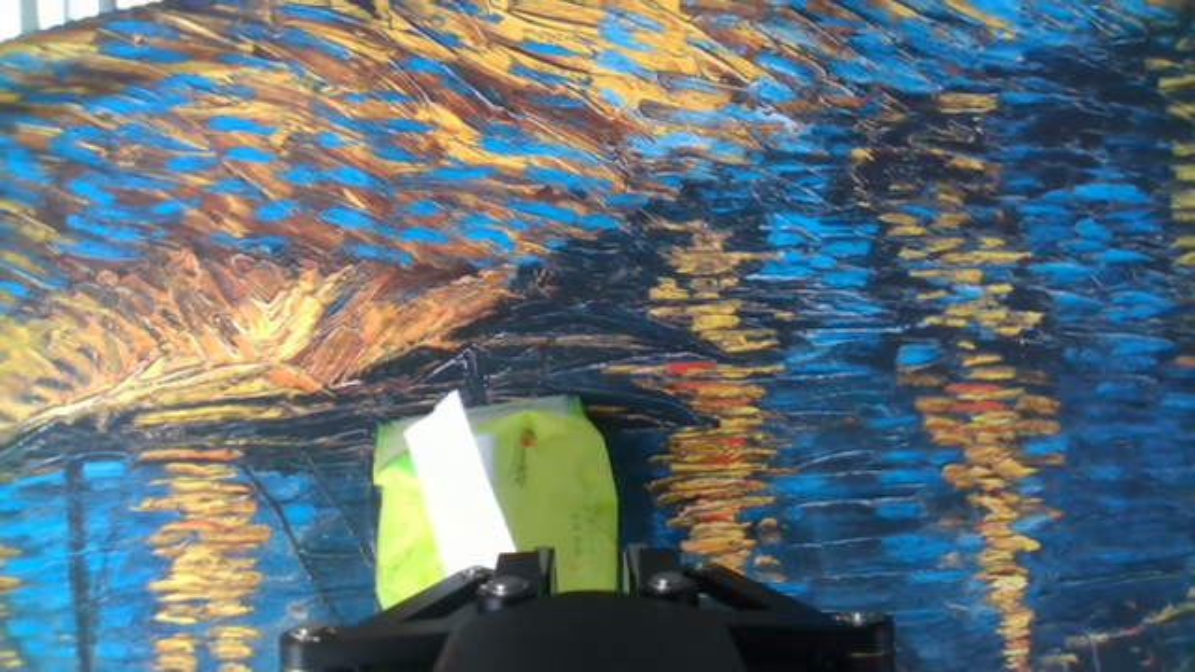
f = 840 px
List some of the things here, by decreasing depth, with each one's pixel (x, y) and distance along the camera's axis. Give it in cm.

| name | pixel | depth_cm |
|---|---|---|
| green plastic packet | [548, 467] | 36.7 |
| white paper strip | [469, 527] | 29.4 |

